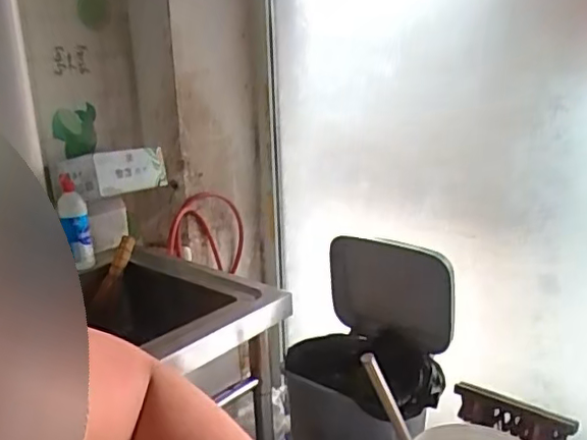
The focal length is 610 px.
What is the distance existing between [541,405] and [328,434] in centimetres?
53.8

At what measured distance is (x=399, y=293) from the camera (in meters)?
1.581

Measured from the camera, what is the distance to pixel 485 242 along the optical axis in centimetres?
150.7

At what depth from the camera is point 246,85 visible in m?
1.904

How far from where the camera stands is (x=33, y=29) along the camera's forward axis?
1.644m

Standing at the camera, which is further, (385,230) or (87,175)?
(385,230)

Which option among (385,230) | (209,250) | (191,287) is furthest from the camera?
(209,250)

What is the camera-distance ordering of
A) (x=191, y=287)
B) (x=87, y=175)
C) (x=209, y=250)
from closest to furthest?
(x=191, y=287)
(x=87, y=175)
(x=209, y=250)

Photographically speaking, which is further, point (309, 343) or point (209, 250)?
point (209, 250)

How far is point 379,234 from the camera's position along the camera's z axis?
167.7cm

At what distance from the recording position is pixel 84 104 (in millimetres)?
1639

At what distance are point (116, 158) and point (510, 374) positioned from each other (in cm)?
113.3

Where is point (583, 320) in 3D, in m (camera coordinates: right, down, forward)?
(0.686, 0.238, 1.453)

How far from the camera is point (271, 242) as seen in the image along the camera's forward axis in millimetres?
1967

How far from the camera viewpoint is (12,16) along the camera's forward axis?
1371 mm

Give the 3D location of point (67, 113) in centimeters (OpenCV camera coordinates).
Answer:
(-61.3, -28.9, 165.6)

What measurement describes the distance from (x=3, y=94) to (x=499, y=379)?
4.628 feet

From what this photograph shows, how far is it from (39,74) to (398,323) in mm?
1191

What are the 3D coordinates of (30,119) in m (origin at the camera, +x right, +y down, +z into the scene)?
(-0.633, -0.241, 1.466)

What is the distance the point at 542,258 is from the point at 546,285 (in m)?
0.068

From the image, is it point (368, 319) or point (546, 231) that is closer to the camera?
point (546, 231)

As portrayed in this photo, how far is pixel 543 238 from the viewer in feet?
4.782

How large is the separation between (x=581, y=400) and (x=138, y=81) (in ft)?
4.854
